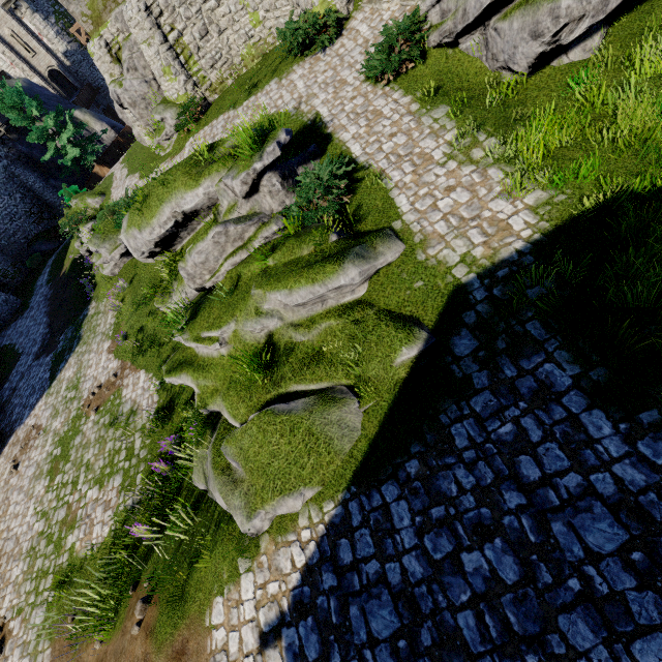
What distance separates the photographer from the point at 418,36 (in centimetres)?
888

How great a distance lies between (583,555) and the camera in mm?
3609

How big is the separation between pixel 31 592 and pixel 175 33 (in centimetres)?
2261

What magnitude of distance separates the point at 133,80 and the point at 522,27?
18.4 meters

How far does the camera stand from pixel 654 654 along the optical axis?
3090mm

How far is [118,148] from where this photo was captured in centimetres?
2998

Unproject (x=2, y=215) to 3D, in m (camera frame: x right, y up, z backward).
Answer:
(-30.57, 10.74, -30.81)

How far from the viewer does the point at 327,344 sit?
6.53m

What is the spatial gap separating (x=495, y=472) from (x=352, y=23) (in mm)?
15431

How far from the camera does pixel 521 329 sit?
5.08 metres

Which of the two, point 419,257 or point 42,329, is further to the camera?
point 42,329

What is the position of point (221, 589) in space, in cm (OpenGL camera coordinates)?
(-178, -421, -540)

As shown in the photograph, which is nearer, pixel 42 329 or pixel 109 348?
pixel 109 348

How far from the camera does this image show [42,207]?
32.4 metres

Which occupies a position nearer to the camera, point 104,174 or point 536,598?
point 536,598

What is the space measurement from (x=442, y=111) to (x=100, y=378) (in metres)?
16.3

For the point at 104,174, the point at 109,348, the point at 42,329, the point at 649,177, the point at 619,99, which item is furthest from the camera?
the point at 104,174

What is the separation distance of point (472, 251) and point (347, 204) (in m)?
3.49

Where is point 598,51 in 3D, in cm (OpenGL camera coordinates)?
(570, 596, -705)

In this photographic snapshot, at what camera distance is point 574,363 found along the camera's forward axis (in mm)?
4527

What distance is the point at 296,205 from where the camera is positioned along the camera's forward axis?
8.07 metres

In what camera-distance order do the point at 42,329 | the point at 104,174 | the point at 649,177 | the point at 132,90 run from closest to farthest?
the point at 649,177 → the point at 132,90 → the point at 42,329 → the point at 104,174

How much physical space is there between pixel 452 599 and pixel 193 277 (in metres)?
9.12
